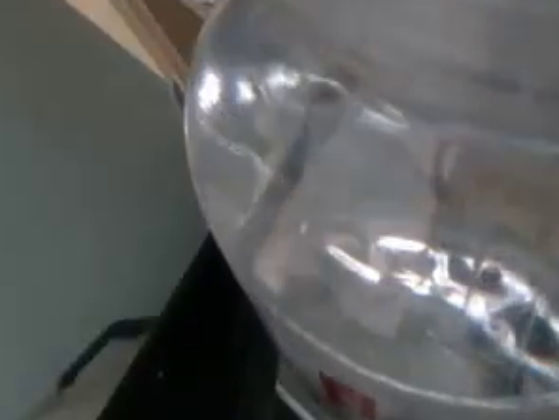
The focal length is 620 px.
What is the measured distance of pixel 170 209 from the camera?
1343mm

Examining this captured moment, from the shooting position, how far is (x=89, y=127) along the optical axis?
1474 millimetres

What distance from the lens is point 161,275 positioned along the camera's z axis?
4.247 feet

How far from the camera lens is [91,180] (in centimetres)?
142.2

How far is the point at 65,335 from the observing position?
4.265 ft

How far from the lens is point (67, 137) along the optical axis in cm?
148.2

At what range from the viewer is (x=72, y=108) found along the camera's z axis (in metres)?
1.507

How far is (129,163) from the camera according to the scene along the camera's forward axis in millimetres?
1413
